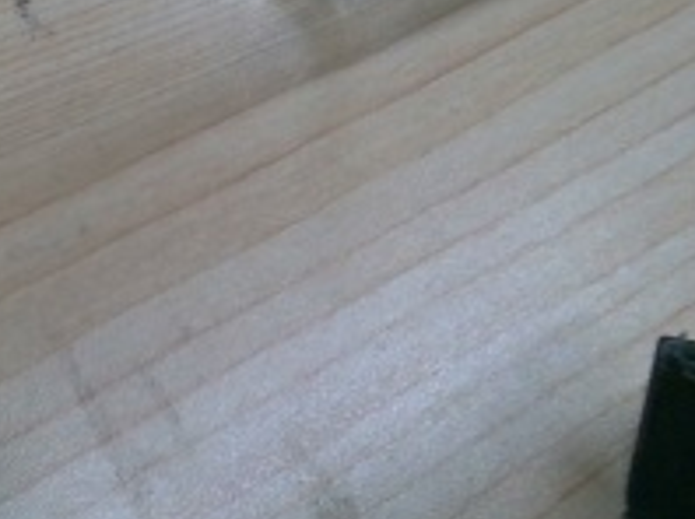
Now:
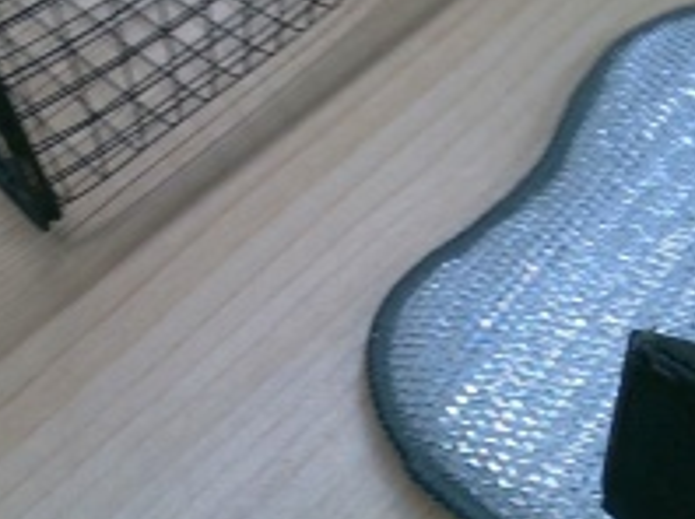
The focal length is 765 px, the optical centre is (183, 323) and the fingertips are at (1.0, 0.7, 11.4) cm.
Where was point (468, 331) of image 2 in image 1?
out of view
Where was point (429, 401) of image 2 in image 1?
out of view
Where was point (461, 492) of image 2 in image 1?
out of view
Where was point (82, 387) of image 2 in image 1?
[358, 187]
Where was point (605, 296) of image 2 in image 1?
out of view
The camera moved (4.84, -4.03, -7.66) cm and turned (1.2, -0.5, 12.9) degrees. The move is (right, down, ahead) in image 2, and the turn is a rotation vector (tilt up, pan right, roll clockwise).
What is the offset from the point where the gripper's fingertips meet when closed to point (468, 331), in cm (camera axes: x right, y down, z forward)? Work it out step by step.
Same point in image 1: out of view, so can't triangulate
Depth ≈ 17.2 cm
Right of the camera = (x - centre x) · depth / focal length = (468 - 183) · 17.2 / 765 = 6.4 cm
Down from the camera = (y - centre y) · depth / focal length = (331 - 323) · 17.2 / 765 = 0.2 cm
Offset = (right, down, depth) - fingertips = (6.4, 0.2, 17.2) - (1.0, 0.7, 11.4) = (5.4, -0.5, 5.8) cm
Is that point where the fingertips would close? no
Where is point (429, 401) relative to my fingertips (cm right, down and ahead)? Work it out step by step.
Same point in image 1: out of view, so can't triangulate
Depth ≈ 16.6 cm
Right of the camera = (x - centre x) · depth / focal length = (429 - 183) · 16.6 / 765 = 5.3 cm
Down from the camera = (y - centre y) · depth / focal length = (401 - 323) · 16.6 / 765 = 1.7 cm
Offset = (right, down, depth) - fingertips = (5.3, 1.7, 16.6) - (1.0, 0.7, 11.4) = (4.3, 1.0, 5.2) cm
Is that point where the fingertips would close? no
